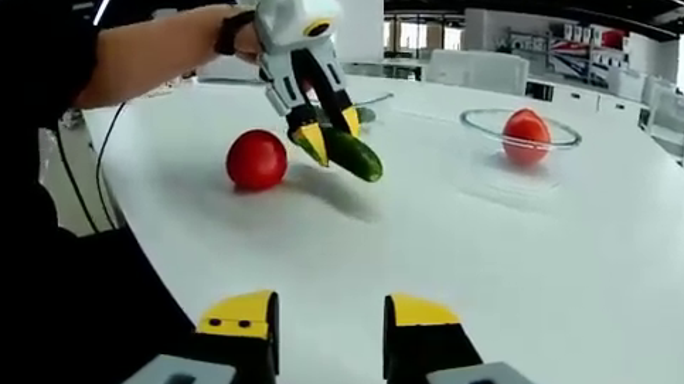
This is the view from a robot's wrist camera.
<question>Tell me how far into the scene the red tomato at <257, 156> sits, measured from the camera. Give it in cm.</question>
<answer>30.7</answer>
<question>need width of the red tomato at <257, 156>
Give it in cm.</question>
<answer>6.6</answer>
